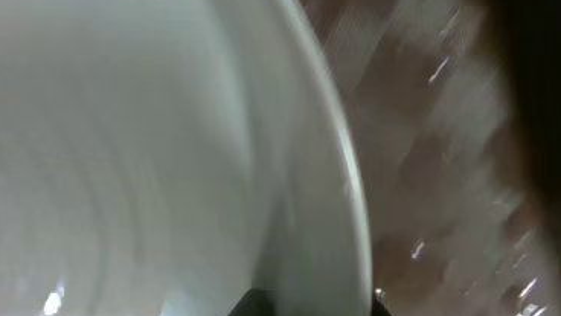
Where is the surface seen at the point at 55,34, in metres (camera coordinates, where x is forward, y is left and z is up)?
(0.086, 0.038, 0.021)

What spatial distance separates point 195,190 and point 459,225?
5.0 centimetres

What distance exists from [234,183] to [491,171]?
0.152 feet

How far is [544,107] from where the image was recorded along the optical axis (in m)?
0.078

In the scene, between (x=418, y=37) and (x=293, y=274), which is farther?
(x=293, y=274)

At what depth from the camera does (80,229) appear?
10.4 cm

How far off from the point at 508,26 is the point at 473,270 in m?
0.046

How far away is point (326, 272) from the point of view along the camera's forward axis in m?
0.097

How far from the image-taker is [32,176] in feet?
0.327

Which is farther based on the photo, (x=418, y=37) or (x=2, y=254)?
(x=2, y=254)

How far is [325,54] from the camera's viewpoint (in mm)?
80

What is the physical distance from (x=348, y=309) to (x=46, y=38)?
74 millimetres

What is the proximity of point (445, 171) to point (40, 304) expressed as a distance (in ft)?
0.301

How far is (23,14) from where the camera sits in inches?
3.34

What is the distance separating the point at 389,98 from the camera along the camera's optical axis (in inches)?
3.21

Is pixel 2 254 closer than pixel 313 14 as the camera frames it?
No

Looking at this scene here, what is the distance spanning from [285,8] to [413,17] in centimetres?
2.0

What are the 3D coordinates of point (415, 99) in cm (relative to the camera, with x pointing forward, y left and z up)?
(8.1, -2.3, 1.0)

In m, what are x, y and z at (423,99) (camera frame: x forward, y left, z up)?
(0.081, -0.024, 0.010)

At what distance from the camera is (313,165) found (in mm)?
90

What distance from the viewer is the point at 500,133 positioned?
0.081 m
